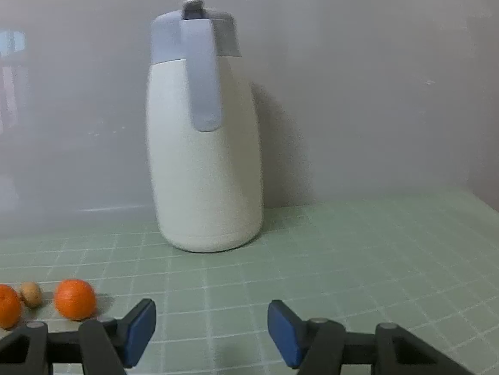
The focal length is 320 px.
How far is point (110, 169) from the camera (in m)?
0.441
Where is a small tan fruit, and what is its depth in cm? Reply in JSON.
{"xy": [30, 292], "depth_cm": 27.1}
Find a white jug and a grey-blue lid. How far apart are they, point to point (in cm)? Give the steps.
White jug: at (202, 127), depth ≈ 25.1 cm
Grey-blue lid: at (166, 30), depth ≈ 27.0 cm
Difference in the image plane ≈ 11.9 cm
Depth difference = 27.0 - 25.1 = 1.9 cm
Distance = √(difference in the image plane² + depth difference²) = √(11.9² + 1.9²) = 12.1 cm
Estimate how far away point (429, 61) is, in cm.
38.1
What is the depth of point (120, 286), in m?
0.308
